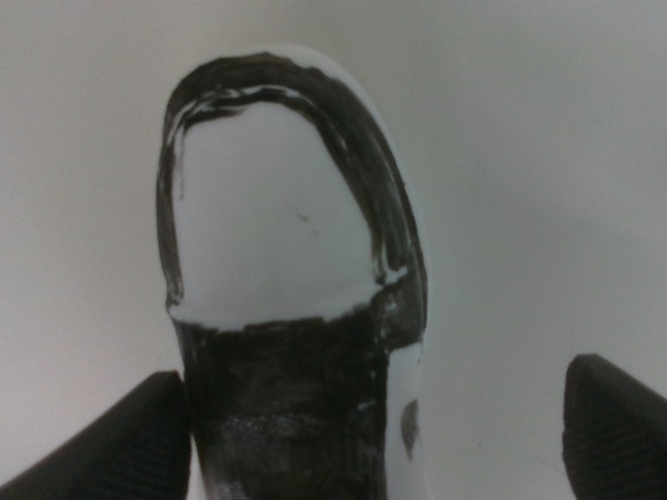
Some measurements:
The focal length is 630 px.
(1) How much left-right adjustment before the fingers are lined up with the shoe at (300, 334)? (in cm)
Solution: 1.5 to the left
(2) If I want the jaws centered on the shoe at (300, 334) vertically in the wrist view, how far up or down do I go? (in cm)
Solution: 2.1 up
